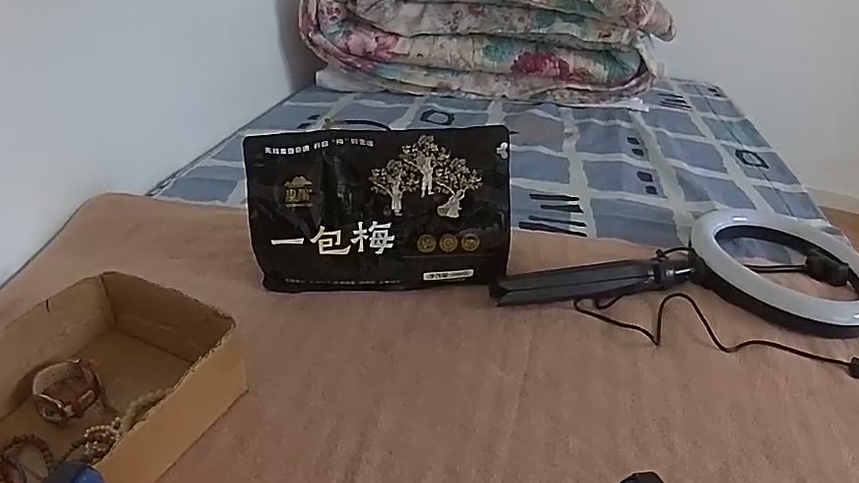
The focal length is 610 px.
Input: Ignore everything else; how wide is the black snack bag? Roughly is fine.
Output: about 146 millimetres
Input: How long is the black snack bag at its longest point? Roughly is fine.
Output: about 234 millimetres
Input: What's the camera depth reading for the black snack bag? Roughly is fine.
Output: about 540 millimetres
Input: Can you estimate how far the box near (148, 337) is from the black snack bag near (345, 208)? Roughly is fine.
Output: about 208 millimetres
